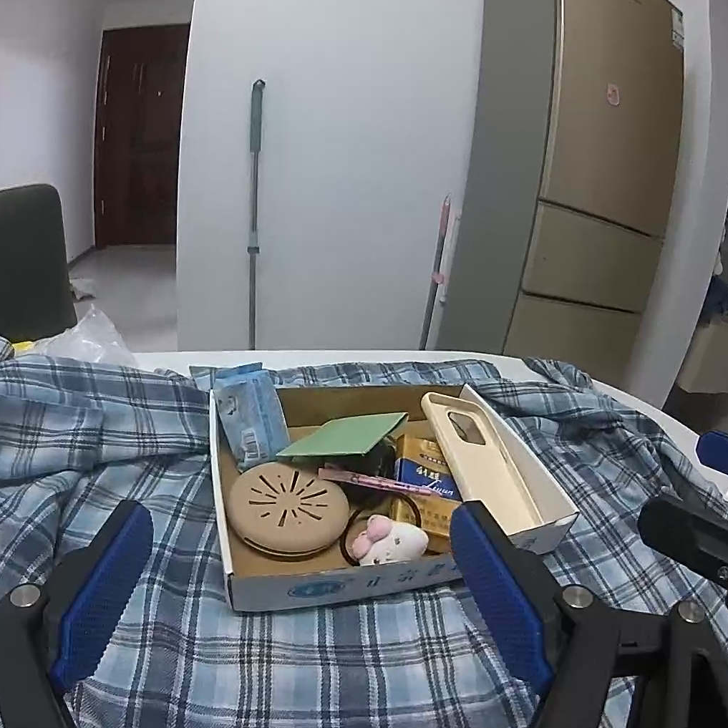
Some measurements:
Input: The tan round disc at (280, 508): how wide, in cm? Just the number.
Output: 7.8
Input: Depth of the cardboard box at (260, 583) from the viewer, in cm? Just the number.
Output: 20.6
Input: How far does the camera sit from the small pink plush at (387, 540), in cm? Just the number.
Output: 24.2
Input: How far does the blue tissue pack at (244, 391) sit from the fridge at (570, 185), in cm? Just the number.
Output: 102.9
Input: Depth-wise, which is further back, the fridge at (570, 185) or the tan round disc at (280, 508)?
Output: fridge
